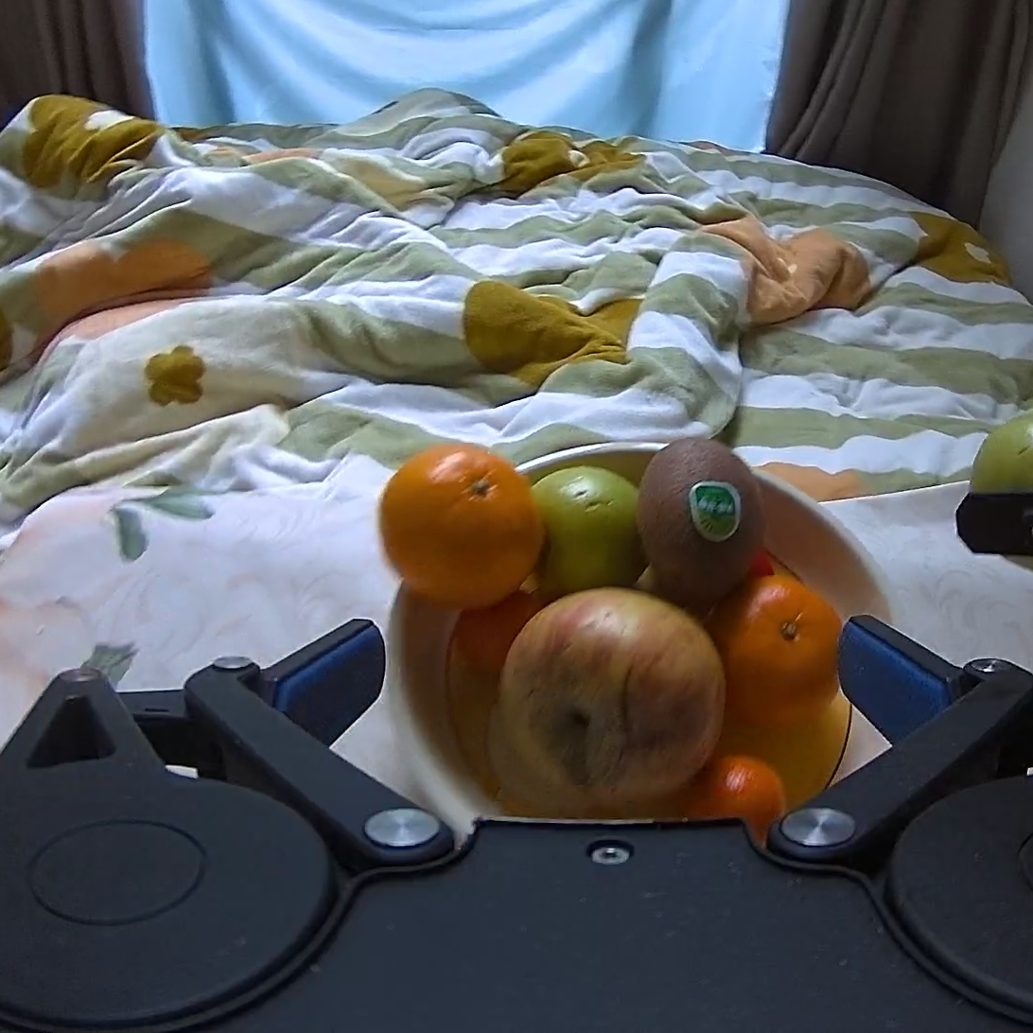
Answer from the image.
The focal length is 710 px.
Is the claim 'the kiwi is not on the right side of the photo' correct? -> No.
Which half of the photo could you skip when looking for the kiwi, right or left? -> Left.
